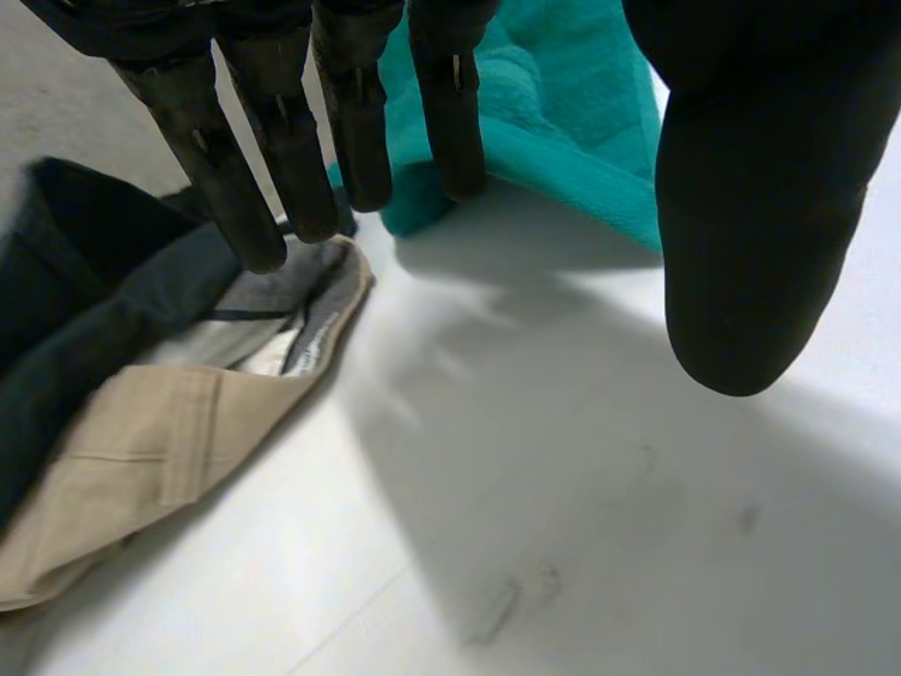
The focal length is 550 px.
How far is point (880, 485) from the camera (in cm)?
12.2
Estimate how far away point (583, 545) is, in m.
0.140
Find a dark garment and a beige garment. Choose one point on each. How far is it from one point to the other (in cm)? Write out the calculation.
Dark garment: pixel (110, 271), depth ≈ 26.9 cm
Beige garment: pixel (161, 433), depth ≈ 20.1 cm
Gap in the image plane ≈ 9.2 cm
Depth gap = 26.9 − 20.1 = 6.8 cm
Distance = √(gap in the image plane² + depth gap²) = √(9.2² + 6.8²) = 11.4 cm
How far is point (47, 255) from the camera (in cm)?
22.1
